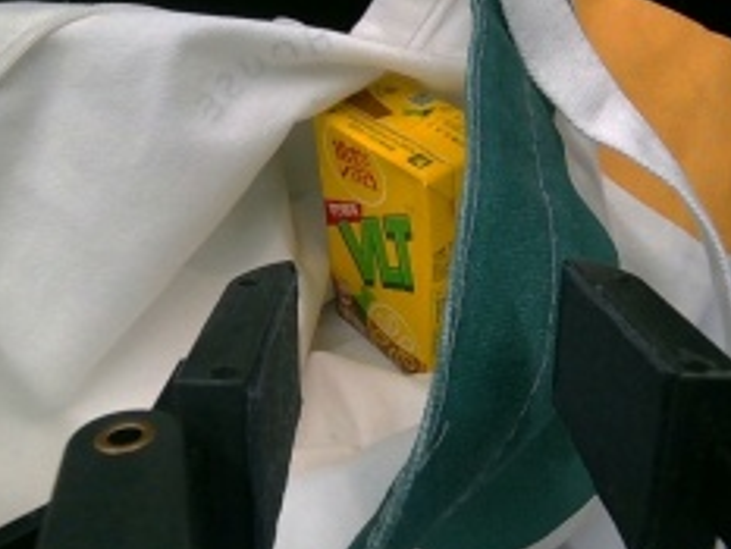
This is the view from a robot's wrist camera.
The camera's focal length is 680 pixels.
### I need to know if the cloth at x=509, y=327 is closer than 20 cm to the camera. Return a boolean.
True

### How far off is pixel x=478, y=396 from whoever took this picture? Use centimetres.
Approximately 11.3 cm.

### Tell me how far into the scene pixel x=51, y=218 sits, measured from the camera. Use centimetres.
I'd estimate 21.6 cm.

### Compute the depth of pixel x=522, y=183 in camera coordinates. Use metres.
It's roughly 0.120 m from the lens.

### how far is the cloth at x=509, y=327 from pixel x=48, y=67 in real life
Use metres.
Around 0.170 m.

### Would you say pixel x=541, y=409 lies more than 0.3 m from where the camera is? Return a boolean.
False

